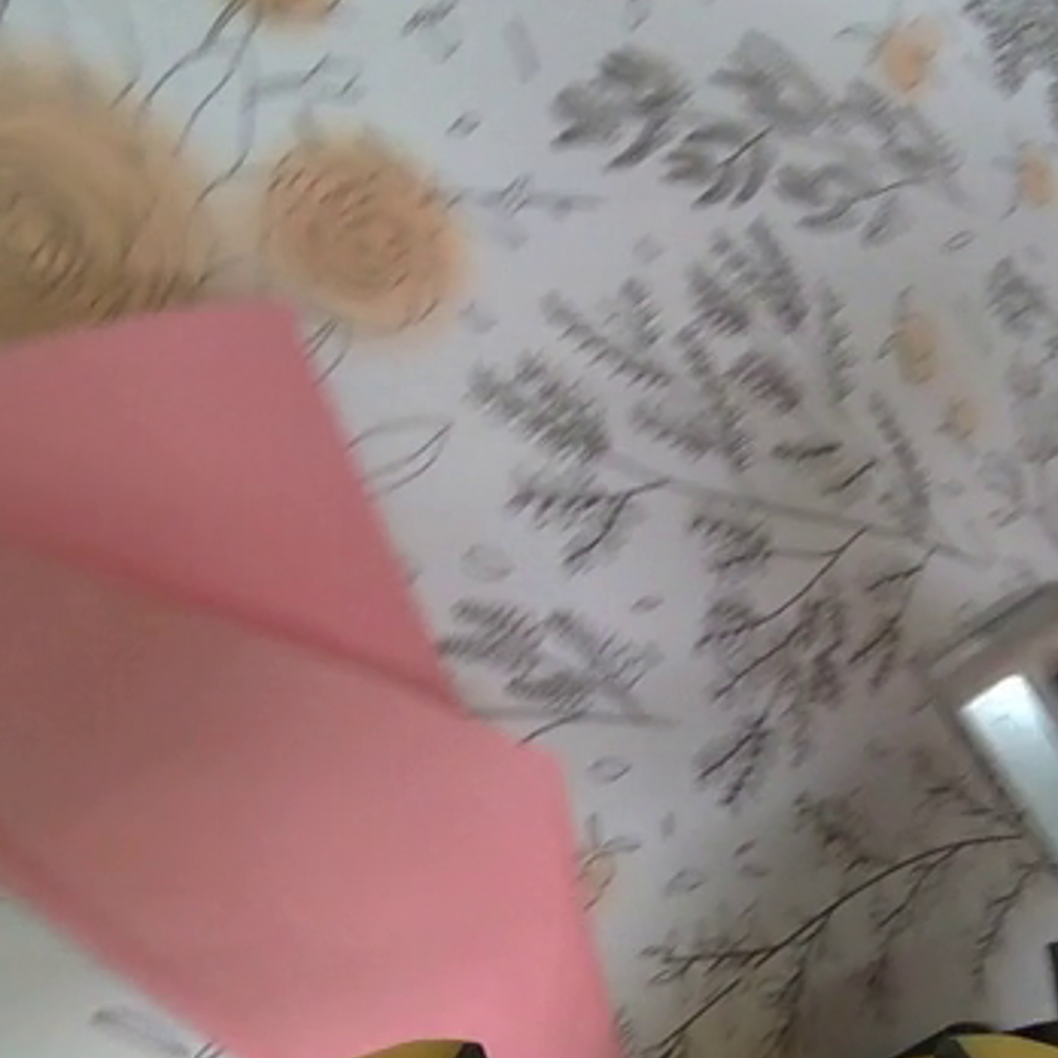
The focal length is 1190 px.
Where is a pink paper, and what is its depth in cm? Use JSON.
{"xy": [77, 579], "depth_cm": 13.6}
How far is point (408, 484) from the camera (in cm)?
16.7
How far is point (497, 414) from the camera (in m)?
0.177
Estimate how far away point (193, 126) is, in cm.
15.2
